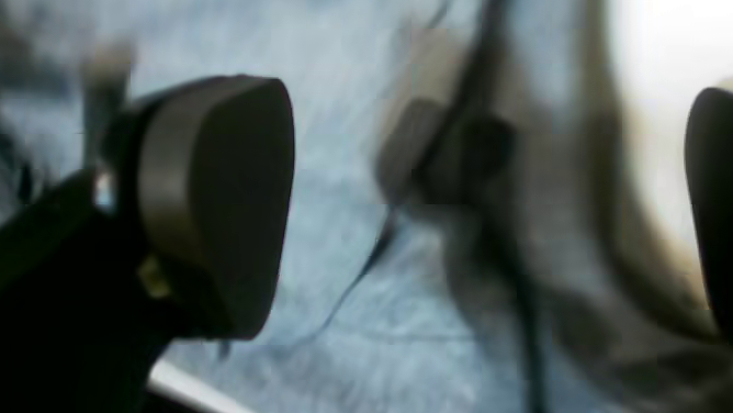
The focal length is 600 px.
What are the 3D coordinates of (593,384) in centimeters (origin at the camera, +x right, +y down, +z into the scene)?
(4.9, 3.9, 12.6)

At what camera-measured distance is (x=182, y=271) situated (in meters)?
0.077

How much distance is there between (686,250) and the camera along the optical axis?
111mm

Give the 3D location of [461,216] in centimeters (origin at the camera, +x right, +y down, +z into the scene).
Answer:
(2.4, 0.3, 14.7)

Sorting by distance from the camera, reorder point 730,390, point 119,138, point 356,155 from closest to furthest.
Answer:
point 119,138
point 730,390
point 356,155

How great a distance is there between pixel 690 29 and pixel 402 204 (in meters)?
0.085

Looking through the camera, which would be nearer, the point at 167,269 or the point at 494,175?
the point at 167,269

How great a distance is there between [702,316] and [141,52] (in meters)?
0.209

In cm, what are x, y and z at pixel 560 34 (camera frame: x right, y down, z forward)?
(3.9, -3.5, 11.6)

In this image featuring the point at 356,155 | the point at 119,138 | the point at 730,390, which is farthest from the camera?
the point at 356,155

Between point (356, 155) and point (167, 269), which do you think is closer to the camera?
point (167, 269)

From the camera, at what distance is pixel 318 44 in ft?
0.554

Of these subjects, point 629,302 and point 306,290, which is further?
point 306,290

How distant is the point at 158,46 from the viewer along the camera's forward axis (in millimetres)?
227

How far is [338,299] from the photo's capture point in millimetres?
197

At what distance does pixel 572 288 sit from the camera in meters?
0.130

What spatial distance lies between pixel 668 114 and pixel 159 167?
3.43 inches

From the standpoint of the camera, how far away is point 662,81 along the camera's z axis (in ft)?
0.344

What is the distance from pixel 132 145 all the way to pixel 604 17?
85 millimetres

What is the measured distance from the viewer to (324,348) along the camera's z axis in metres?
0.210

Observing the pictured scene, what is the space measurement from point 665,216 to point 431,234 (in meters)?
0.061

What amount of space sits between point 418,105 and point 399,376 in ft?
0.285

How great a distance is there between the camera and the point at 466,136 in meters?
0.139
